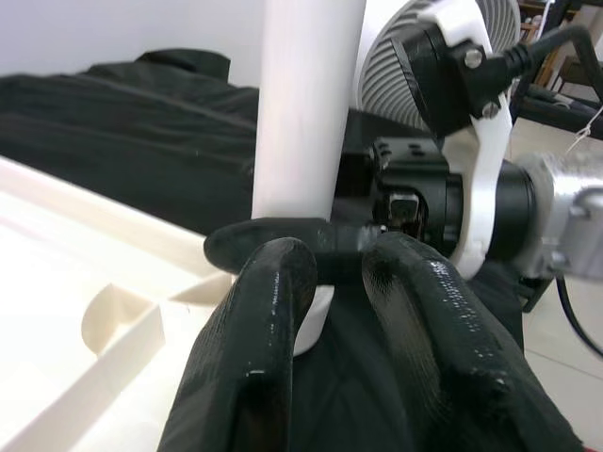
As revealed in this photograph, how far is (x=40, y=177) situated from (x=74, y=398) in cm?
16.6

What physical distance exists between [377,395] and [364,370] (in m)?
0.01

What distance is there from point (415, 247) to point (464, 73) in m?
0.08

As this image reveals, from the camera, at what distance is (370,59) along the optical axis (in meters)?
0.50

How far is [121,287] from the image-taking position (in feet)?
0.61

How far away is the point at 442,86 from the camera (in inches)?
5.52

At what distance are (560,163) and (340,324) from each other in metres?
0.14

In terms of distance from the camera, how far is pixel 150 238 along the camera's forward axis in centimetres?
21.6

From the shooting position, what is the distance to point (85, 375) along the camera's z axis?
143mm

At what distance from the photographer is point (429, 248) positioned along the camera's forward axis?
0.08m

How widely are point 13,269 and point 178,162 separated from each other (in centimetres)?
17.5

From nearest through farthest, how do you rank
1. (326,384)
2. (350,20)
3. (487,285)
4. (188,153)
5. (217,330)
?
1. (217,330)
2. (350,20)
3. (326,384)
4. (487,285)
5. (188,153)

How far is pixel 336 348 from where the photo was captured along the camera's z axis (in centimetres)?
20.6

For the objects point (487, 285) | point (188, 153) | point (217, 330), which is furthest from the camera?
point (188, 153)

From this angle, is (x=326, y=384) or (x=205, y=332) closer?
(x=205, y=332)

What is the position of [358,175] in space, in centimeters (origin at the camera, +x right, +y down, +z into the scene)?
(2.6, -2.3, 19.0)

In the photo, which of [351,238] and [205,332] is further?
[351,238]

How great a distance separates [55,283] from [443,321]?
0.20 meters

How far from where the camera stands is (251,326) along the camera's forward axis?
62 mm

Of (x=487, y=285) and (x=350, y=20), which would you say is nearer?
(x=350, y=20)

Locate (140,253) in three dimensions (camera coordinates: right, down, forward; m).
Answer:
(-0.094, 0.018, 0.216)

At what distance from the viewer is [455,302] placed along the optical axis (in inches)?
2.51

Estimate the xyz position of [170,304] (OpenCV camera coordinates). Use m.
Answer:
(-0.062, 0.038, 0.174)
